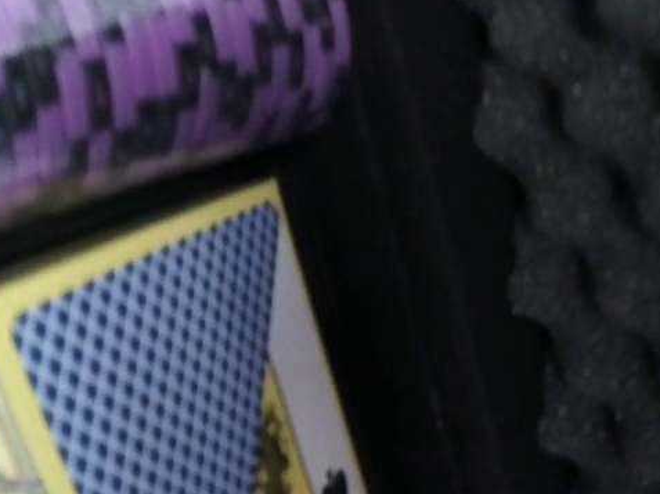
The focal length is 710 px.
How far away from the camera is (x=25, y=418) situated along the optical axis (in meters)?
0.08

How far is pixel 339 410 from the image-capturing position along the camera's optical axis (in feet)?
0.45

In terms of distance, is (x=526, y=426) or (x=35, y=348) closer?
(x=35, y=348)

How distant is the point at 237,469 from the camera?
0.11 metres

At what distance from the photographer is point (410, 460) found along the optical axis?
0.14 meters

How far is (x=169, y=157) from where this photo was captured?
101 mm

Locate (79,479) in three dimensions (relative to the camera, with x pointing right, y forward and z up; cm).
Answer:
(-3.3, 8.8, -3.1)

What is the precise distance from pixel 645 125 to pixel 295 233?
0.07 meters

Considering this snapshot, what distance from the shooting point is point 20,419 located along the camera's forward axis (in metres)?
0.08

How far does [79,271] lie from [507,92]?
0.08m

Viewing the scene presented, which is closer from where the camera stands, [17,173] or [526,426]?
[17,173]

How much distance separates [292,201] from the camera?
0.433ft

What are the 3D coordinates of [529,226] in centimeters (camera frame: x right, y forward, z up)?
(3.8, 13.2, 0.4)

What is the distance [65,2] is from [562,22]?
0.08 m

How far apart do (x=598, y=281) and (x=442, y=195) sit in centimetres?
3.3

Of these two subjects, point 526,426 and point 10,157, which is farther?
point 526,426

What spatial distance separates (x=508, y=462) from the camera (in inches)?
5.71

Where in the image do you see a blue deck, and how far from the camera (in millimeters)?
(154, 414), 99 millimeters
